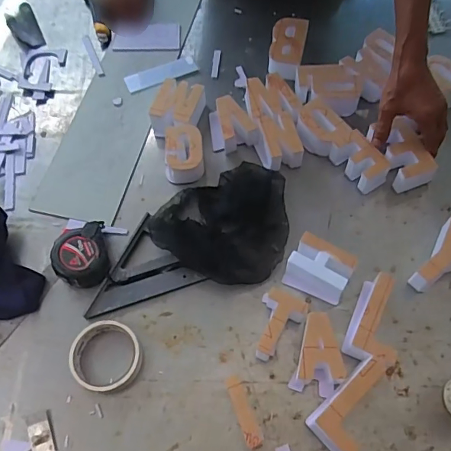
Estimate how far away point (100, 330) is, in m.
0.592
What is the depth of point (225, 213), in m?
0.682
